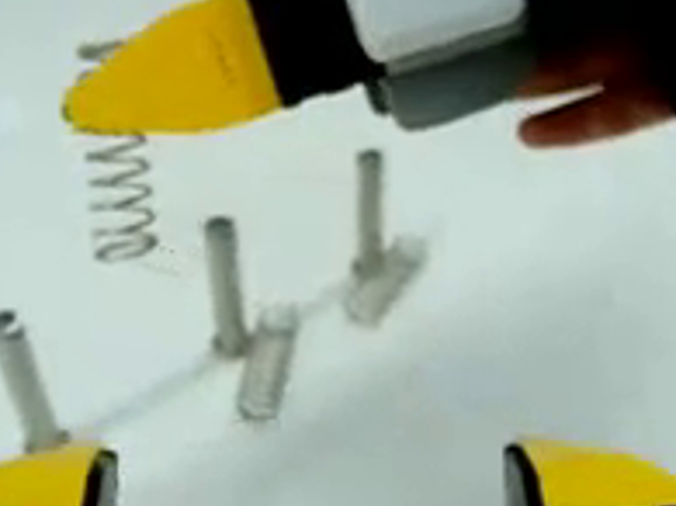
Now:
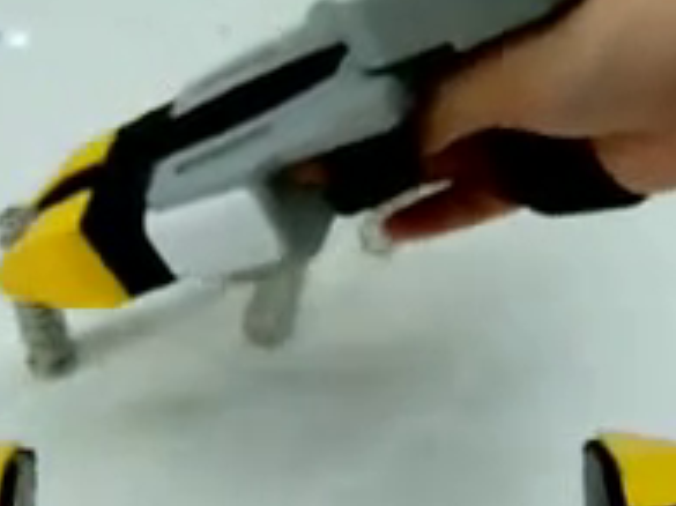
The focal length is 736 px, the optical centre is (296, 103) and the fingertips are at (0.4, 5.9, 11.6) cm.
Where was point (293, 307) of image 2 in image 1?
[282, 383]
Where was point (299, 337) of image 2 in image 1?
[290, 410]
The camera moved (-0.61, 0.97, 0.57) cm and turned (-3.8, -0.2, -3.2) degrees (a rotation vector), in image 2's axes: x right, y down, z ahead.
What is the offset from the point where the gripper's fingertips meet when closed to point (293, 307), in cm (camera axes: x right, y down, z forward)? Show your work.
Match in image 1: (282, 383)
Lens distortion: too large to triangulate
Depth ≈ 25.7 cm
Right of the camera ≈ -0.1 cm
Down from the camera ≈ 7.3 cm
From the fingertips = (right, down, depth) - fingertips = (-0.1, 7.3, 25.7) - (0.4, 5.9, 11.6) = (-0.5, 1.4, 14.1) cm
Between the fingers? no
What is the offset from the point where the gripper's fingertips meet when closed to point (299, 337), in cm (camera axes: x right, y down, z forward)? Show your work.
Match in image 1: (290, 410)
Lens distortion: too large to triangulate
Depth ≈ 24.6 cm
Right of the camera ≈ 0.1 cm
Down from the camera ≈ 8.1 cm
From the fingertips = (right, down, depth) - fingertips = (0.1, 8.1, 24.6) - (0.4, 5.9, 11.6) = (-0.3, 2.2, 13.0) cm
Between the fingers? no
